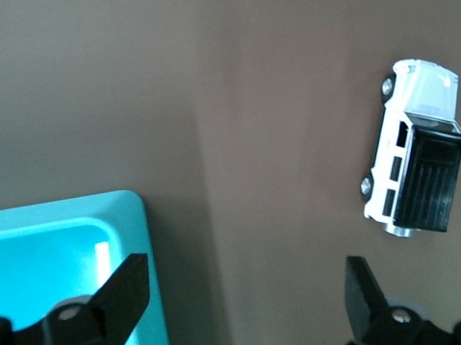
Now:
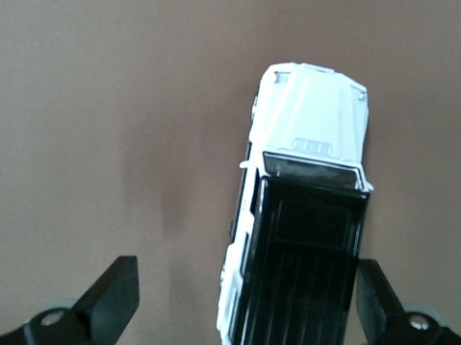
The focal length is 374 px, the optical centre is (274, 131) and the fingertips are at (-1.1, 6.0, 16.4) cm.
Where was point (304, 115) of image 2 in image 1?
[425, 92]
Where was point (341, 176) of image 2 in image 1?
[446, 126]
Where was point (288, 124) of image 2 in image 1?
[416, 96]
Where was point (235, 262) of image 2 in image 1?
[383, 174]
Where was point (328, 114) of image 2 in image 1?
[438, 91]
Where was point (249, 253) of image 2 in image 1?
[404, 166]
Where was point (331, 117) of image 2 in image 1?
[439, 93]
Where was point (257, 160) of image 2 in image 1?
[401, 117]
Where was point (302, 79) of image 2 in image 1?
[424, 70]
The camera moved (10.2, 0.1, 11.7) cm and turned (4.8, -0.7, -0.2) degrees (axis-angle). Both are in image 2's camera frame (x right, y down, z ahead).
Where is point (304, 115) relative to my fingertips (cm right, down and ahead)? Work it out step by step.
Match in image 1: (425, 92)
Lens distortion: small
Without the rotation = (425, 92) rotated by (-4.8, 0.7, 0.2) degrees = (430, 124)
Shift in x = 430 - 304 = 126 px
Pixels from centre = 430 - 274 = 156 px
Depth = (focal length * move right - pixels from centre * move ahead) / shift = (374 * 10.2 - 156 * 11.7) / 126 = (3814.8 - 1825.2) / 126 = 1989.6 / 126 = 15.8 cm
Right of the camera = (x - centre x) * depth / focal length = (304 - 274) * 15.8 / 374 = 1.3 cm
Down from the camera = (y - centre y) * depth / focal length = (115 - 131) * 15.8 / 374 = -0.7 cm
Offset = (right, down, depth) - fingertips = (1.3, -0.7, 15.8) - (-1.1, 6.0, 16.4) = (2.4, -6.7, -0.6) cm
Between the fingers? no
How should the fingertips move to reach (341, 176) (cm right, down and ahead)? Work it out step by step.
Match in image 1: (446, 126)
Lens distortion: small
Without the rotation = (446, 126) rotated by (-4.8, 0.7, 0.2) degrees = (452, 158)
Shift in x = 452 - 341 = 111 px
Pixels from centre = 452 - 274 = 178 px
Depth = (focal length * move right - pixels from centre * move ahead) / shift = (374 * 10.2 - 178 * 11.7) / 111 = (3814.8 - 2082.6) / 111 = 1732.2 / 111 = 15.6 cm
Right of the camera = (x - centre x) * depth / focal length = (341 - 274) * 15.6 / 374 = 2.8 cm
Down from the camera = (y - centre y) * depth / focal length = (176 - 131) * 15.6 / 374 = 1.9 cm
Offset = (right, down, depth) - fingertips = (2.8, 1.9, 15.6) - (-1.1, 6.0, 16.4) = (3.9, -4.1, -0.8) cm
Between the fingers? no
